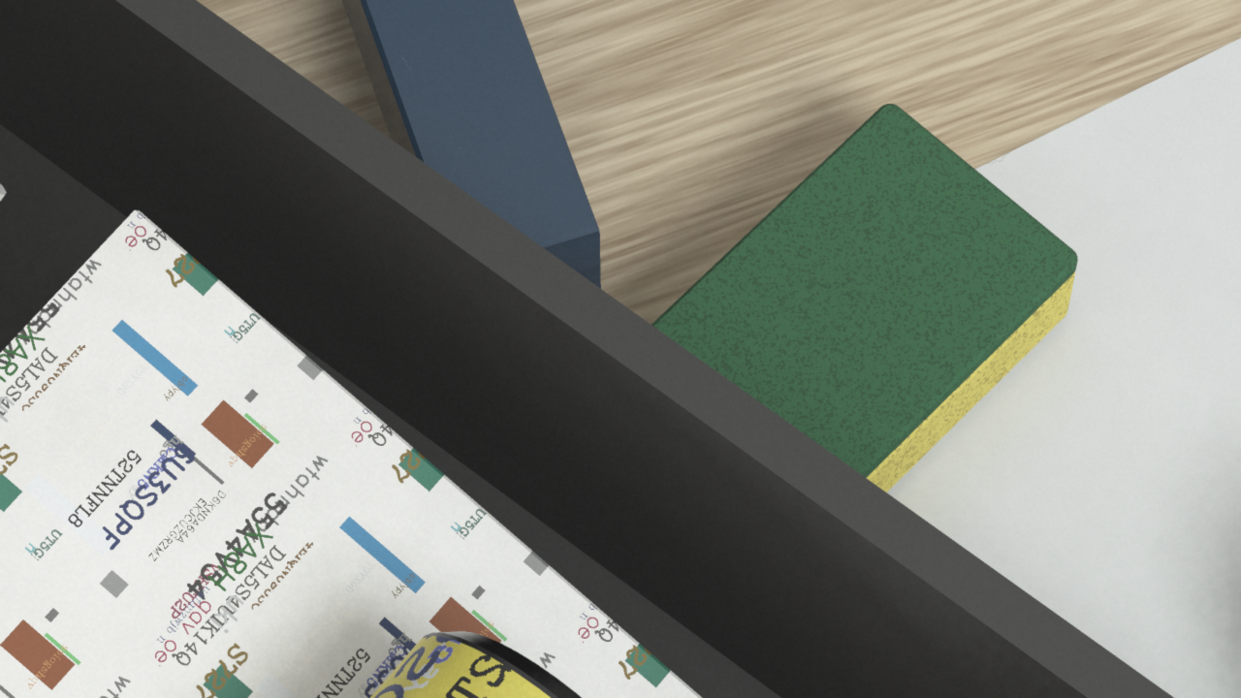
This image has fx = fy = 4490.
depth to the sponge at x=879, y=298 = 1014 millimeters
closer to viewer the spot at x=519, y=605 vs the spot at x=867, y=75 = the spot at x=519, y=605
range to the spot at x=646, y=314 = 1046 millimeters
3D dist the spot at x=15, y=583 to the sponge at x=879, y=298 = 218 millimeters
